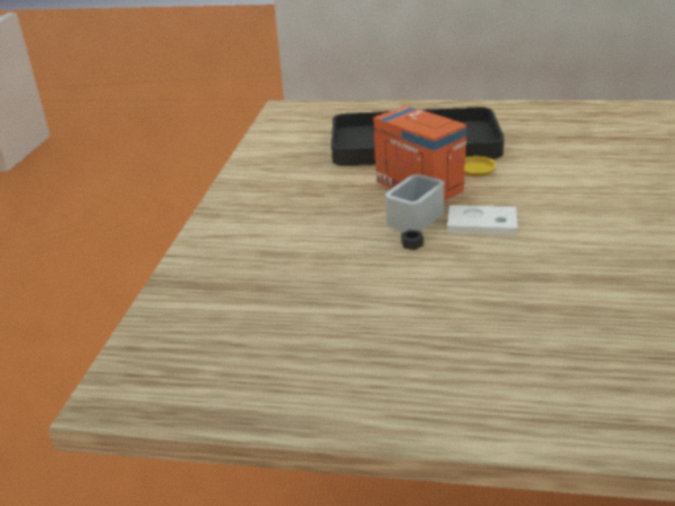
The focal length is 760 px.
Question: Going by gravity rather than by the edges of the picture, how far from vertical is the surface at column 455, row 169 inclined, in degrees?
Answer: 0 degrees

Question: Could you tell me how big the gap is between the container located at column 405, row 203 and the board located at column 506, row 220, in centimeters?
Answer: 0.8 centimetres

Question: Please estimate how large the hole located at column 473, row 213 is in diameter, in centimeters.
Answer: 2.8 centimetres

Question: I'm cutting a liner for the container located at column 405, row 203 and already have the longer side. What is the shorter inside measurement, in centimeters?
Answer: 3.9 centimetres

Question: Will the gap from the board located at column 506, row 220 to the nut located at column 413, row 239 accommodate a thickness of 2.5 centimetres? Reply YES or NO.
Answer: YES

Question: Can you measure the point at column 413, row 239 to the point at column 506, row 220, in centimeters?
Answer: 13.0 centimetres

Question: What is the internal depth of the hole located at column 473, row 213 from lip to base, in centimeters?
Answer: 0.5 centimetres

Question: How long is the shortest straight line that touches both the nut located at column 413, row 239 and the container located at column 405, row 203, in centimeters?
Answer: 1.3 centimetres

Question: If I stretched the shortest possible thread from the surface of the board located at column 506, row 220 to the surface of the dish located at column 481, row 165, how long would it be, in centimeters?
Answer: 10.5 centimetres

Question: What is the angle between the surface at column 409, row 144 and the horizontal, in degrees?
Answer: 90 degrees

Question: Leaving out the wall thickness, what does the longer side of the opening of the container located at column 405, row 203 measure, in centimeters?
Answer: 6.7 centimetres

